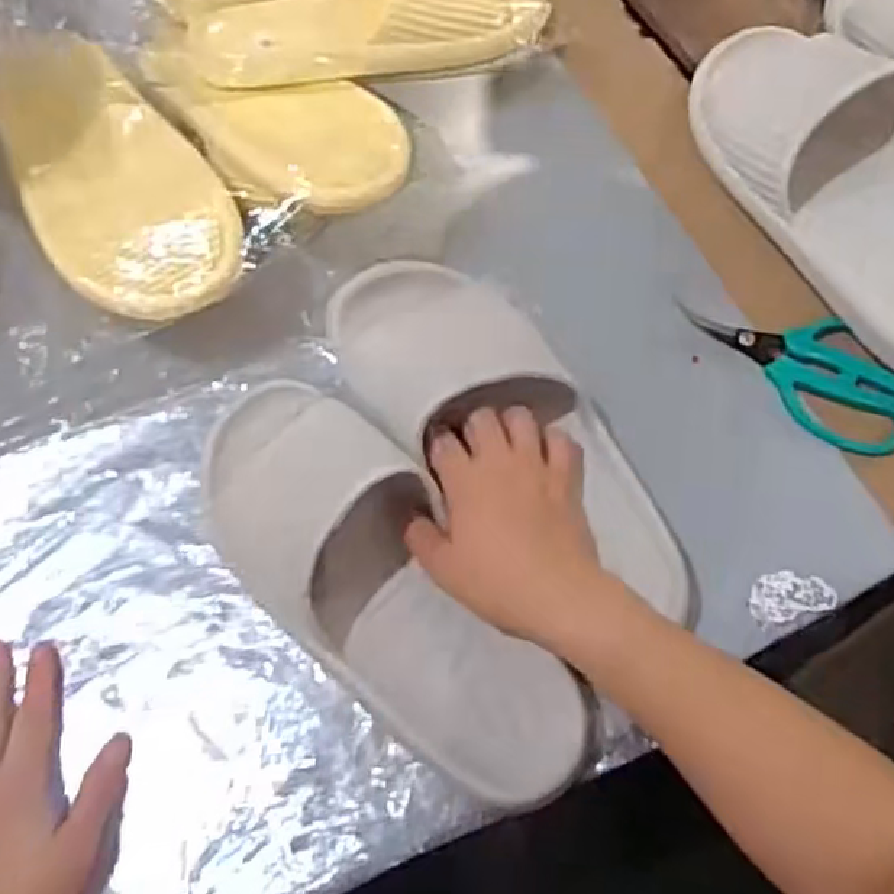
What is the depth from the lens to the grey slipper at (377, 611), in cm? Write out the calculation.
Edges: (221, 420), (584, 767)
Physical span parallel to the image plane ~ 26.2 cm
Span in pixels = sqrt((584 - 221)**2 + (767 - 420)**2) = 502 px
Focal length ~ 980 px
Distance from the camera = focal length * physical span / span in pixels = 980 * 26.2 / 502 = 51.1 cm
